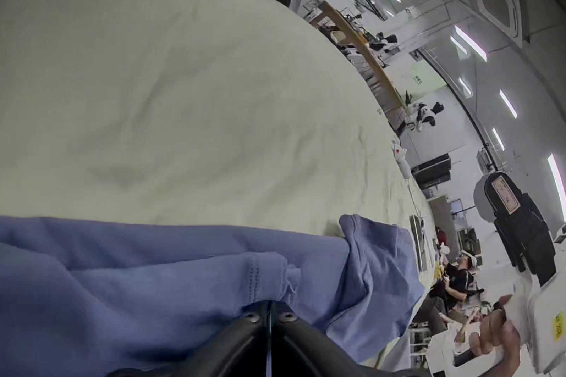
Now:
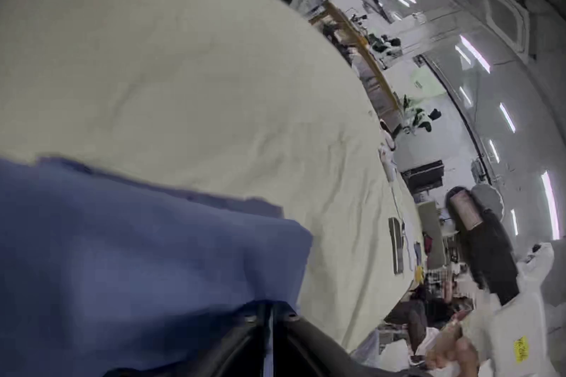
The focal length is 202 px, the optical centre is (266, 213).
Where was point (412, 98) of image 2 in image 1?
[414, 93]
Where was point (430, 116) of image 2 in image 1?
[433, 110]
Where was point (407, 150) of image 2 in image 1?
[413, 147]
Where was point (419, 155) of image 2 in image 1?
[425, 151]
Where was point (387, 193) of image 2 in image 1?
[405, 191]
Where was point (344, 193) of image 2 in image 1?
[370, 194]
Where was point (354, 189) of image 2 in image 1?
[378, 189]
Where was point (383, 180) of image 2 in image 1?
[400, 178]
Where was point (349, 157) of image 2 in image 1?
[369, 157]
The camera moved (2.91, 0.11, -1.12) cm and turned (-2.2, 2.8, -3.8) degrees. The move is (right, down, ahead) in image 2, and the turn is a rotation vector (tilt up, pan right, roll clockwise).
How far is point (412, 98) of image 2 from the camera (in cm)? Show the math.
In image 1: (414, 93)
Lens distortion: too large to triangulate
Depth by eye: about 343.4 cm
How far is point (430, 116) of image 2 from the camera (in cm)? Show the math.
In image 1: (433, 110)
Lens distortion: too large to triangulate
Depth by eye: about 280.7 cm
